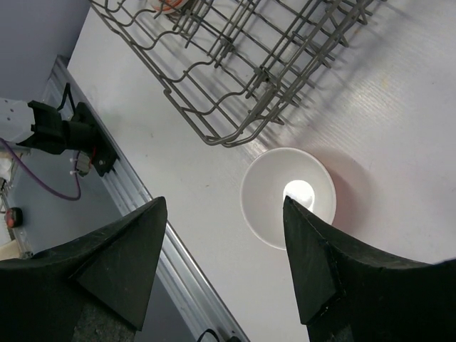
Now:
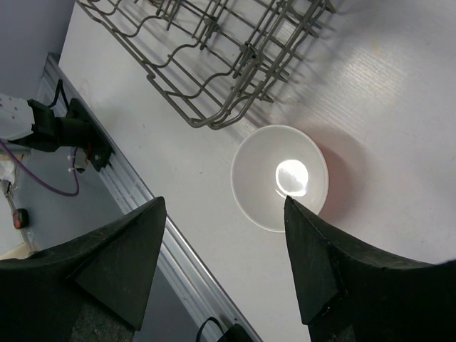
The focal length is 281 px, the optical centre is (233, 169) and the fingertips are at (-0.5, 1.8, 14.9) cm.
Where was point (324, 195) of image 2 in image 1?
[331, 216]
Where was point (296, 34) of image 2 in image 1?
[312, 64]
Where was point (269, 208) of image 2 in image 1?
[275, 225]
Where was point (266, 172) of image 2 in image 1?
[275, 190]
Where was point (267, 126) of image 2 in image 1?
[279, 148]
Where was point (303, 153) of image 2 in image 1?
[311, 175]
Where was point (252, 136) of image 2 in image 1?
[263, 156]
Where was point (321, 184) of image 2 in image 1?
[328, 206]
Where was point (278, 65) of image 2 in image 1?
[292, 91]
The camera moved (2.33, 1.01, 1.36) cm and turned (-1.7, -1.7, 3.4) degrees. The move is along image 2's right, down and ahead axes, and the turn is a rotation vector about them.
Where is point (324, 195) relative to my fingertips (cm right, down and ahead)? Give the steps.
Same point in image 1: (331, 216)
Lens distortion: small
With the camera's turn undone = (331, 216) rotated by (1.7, 1.7, -3.4) degrees = (342, 202)
Disparity in x = 342 − 324 = 18 px
Pixels from centre = 342 − 233 = 109 px
Depth = (focal length × move right − pixels from centre × move ahead) / disparity = (281 × 2.33 − 109 × 1.36) / 18 = (654.73 − 148.24) / 18 = 506.49 / 18 = 28.1 cm
Right of the camera = (x − centre x) × depth / focal length = (324 − 233) × 28.1 / 281 = 9.1 cm
Down from the camera = (y − centre y) × depth / focal length = (195 − 169) × 28.1 / 281 = 2.6 cm
Offset = (right, down, depth) − fingertips = (9.1, 2.6, 28.1) − (-0.5, 1.8, 14.9) = (9.6, 0.8, 13.2) cm
Between the fingers? no
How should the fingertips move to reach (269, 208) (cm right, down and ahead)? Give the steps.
Same point in image 1: (275, 225)
Lens distortion: small
With the camera's turn undone = (275, 225) rotated by (1.7, 1.7, -3.4) degrees = (286, 214)
Disparity in x = 286 − 269 = 17 px
Pixels from centre = 286 − 233 = 53 px
Depth = (focal length × move right − pixels from centre × move ahead) / disparity = (281 × 2.33 − 53 × 1.36) / 17 = (654.73 − 72.08) / 17 = 582.65 / 17 = 34.3 cm
Right of the camera = (x − centre x) × depth / focal length = (269 − 233) × 34.3 / 281 = 4.4 cm
Down from the camera = (y − centre y) × depth / focal length = (208 − 169) × 34.3 / 281 = 4.8 cm
Offset = (right, down, depth) − fingertips = (4.4, 4.8, 34.3) − (-0.5, 1.8, 14.9) = (4.9, 3.0, 19.4) cm
Between the fingers? no
